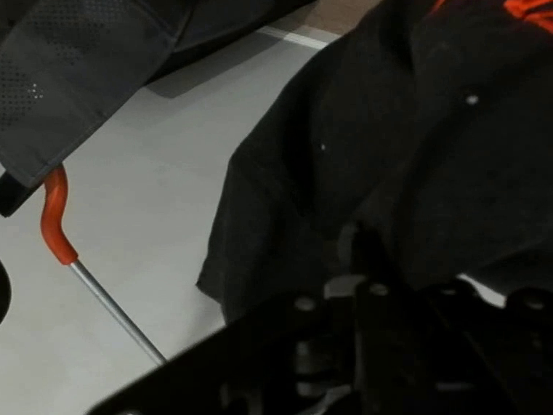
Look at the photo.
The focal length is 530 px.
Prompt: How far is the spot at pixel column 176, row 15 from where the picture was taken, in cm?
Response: 42.5

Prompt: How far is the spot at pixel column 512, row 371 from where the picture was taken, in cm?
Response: 8.9

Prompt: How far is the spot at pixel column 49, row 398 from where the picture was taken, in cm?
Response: 68.4

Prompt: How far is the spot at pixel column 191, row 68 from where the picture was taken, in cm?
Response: 141.1

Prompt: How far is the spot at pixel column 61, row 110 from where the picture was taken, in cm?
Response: 37.5

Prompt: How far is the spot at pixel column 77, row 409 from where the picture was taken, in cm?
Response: 67.1

